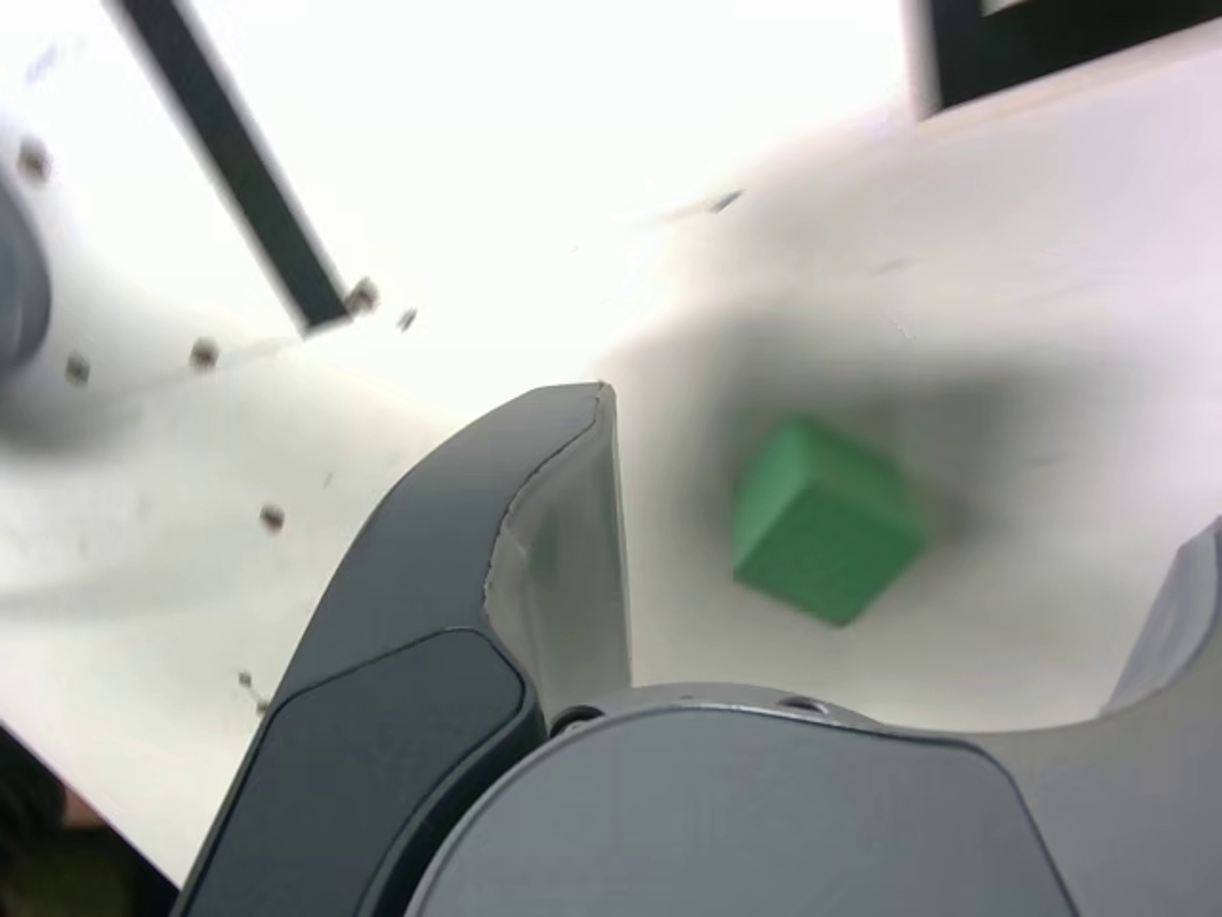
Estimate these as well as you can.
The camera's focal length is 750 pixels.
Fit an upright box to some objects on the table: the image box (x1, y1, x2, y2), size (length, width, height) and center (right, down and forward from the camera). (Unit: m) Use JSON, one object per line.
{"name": "green cube", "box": [733, 420, 926, 625], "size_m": [0.041, 0.037, 0.043], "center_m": [0.061, 0.015, 0.222]}

